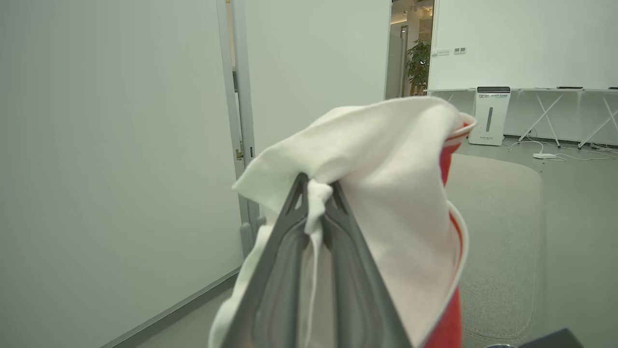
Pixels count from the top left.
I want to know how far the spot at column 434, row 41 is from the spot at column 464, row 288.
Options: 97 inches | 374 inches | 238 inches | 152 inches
152 inches
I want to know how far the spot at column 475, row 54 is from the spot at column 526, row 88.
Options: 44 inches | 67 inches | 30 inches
30 inches
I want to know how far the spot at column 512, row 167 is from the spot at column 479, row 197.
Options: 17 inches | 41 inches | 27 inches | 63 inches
17 inches
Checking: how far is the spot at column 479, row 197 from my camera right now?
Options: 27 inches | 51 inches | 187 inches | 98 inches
27 inches
